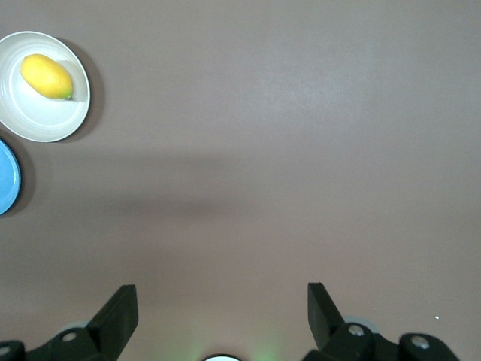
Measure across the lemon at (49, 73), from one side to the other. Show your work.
Actual size ~ 6.2 cm
Opposite edges: (39, 93), (55, 62)
Size in pixels = sqrt((55 - 39)**2 + (93 - 62)**2) = 35 px
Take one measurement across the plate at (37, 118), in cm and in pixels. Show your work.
Actual size ~ 19.6 cm
Opposite edges: (45, 34), (45, 141)
Size in pixels = 141 - 34 = 107 px
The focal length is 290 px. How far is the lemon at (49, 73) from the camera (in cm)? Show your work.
Depth = focal length * actual size / size in pixels = 290 * 6.2 / 35 = 51.4 cm
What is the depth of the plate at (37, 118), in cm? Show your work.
Depth = focal length * actual size / size in pixels = 290 * 19.6 / 107 = 53.1 cm
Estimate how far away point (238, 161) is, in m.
0.58
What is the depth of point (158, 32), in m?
0.54
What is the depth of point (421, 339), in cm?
9.6
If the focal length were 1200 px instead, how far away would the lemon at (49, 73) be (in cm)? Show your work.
Depth = focal length * actual size / size in pixels = 1200 * 6.2 / 35 = 212.6 cm
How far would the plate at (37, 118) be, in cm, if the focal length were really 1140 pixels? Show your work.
Depth = focal length * actual size / size in pixels = 1140 * 19.6 / 107 = 208.8 cm
